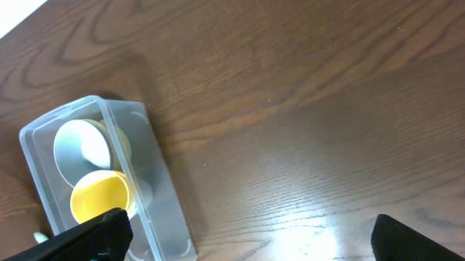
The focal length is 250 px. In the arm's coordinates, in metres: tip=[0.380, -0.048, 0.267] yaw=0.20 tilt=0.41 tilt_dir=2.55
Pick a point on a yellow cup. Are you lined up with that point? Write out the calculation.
Yellow cup: at (101, 194)
Where the gripper would land: (306, 138)
Gap right in the picture ≈ -0.277 m
Gap up in the picture ≈ -0.083 m
Picture right, in the arm's axes = (cos(yaw), sin(yaw)) = (cos(0.20), sin(0.20)) = (0.980, 0.199)
Picture up, in the arm's axes = (-sin(yaw), cos(yaw)) = (-0.199, 0.980)
Move = gap right * picture right + gap up * picture up = -0.277 * (0.980, 0.199) + (-0.083) * (-0.199, 0.980) = (-0.255, -0.136) m
Goal = tip + move = (0.380, -0.048) + (-0.255, -0.136) = (0.125, -0.184) m
Distance to move = sqrt((-0.255)^2 + (-0.136)^2) = 0.289 m
Lined up (within 0.02 m)? 0.289 >= 0.02, so no
